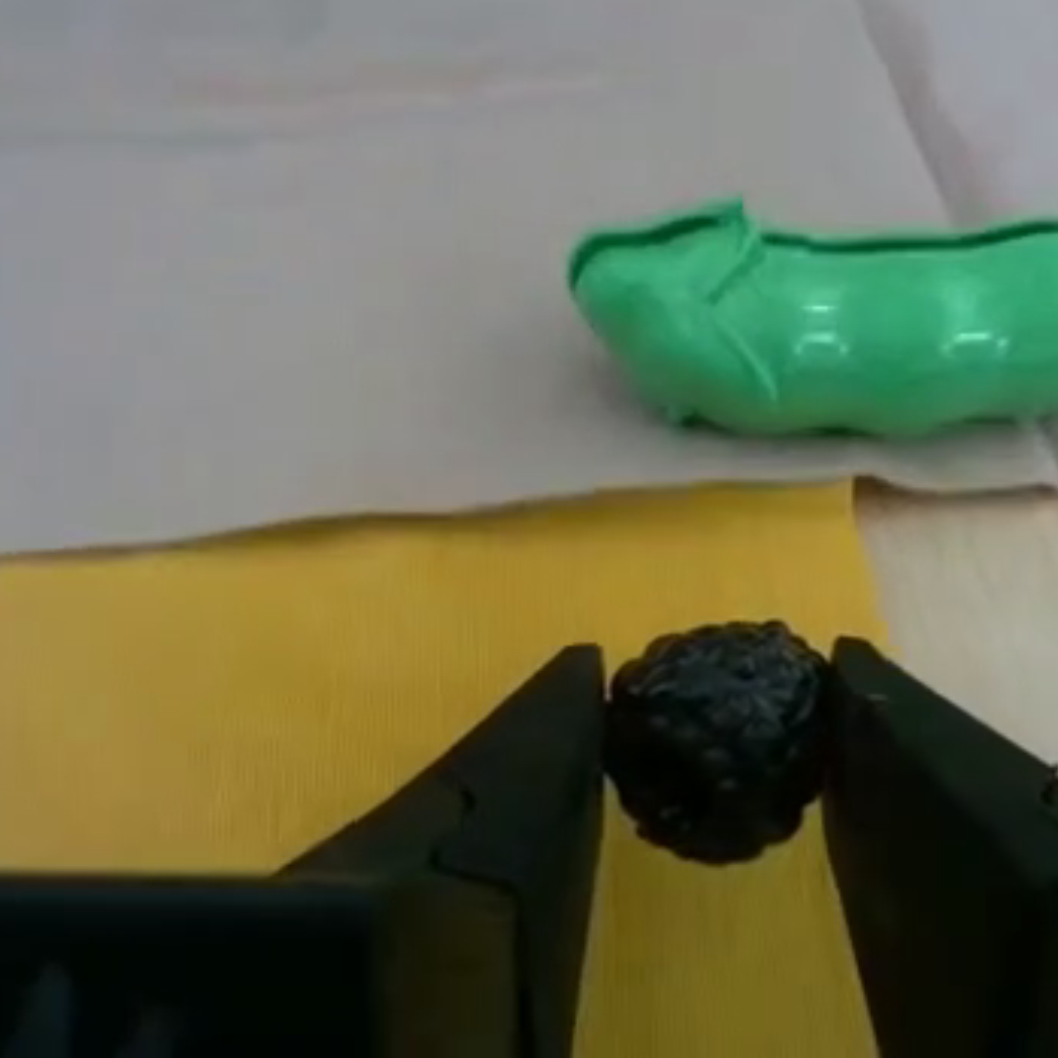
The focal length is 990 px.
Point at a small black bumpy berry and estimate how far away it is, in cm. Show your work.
Location: (719, 744)
Opposite edges: (718, 622), (718, 862)
Apparent span = 862 - 622 = 240 px
Physical span ~ 2.4 cm
Distance = focal length * physical span / apparent span = 990 * 2.4 / 240 = 9.9 cm
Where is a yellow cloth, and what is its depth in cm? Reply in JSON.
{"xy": [86, 695], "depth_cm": 12.3}
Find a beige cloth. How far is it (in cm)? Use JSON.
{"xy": [237, 298], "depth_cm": 16.1}
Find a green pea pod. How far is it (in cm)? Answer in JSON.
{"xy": [886, 316], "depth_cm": 13.7}
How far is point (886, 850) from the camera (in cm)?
7.7
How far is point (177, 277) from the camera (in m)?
0.16
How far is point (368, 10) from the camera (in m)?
0.21
